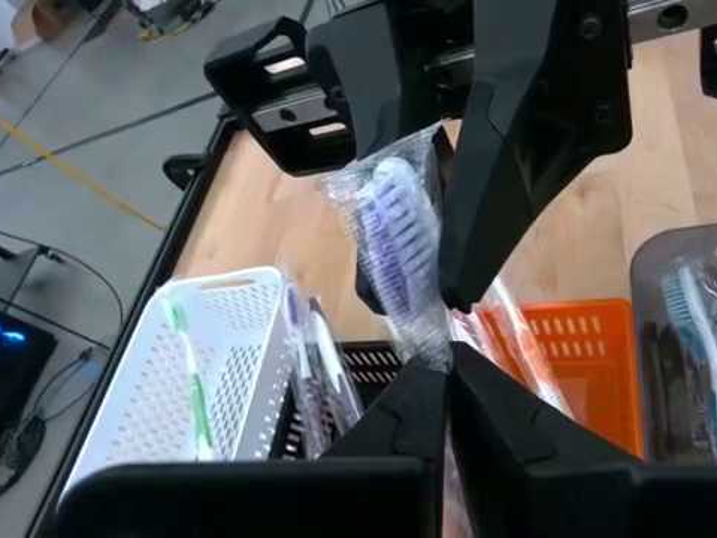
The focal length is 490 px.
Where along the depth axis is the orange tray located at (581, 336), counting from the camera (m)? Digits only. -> 0.277
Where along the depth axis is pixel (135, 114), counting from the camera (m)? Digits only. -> 3.514
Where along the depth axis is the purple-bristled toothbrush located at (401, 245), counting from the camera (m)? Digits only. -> 0.093
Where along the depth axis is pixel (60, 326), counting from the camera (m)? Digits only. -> 2.388
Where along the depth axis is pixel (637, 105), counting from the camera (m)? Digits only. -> 0.381
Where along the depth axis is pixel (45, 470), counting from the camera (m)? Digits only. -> 1.892
